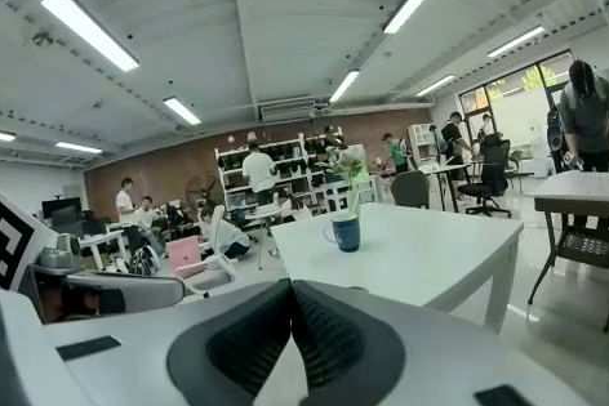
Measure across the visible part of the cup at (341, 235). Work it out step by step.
Real size ~ 11.7 cm
Endpoints: (341, 214), (341, 249)
Apparent size = 249 - 214 = 35 px
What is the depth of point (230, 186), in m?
5.20
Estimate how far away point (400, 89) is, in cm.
530.7
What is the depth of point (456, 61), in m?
3.48
